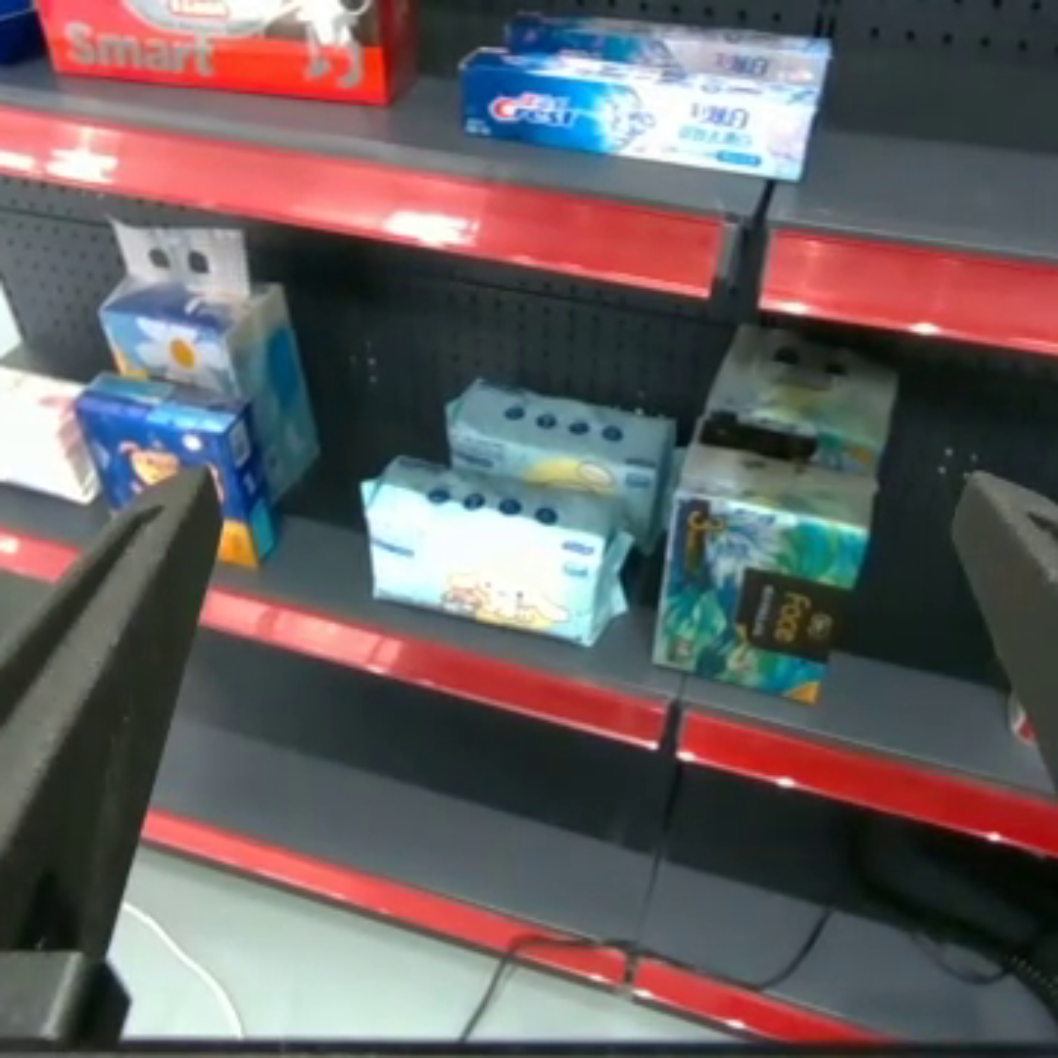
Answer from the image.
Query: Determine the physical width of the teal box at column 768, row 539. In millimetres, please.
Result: 126 mm
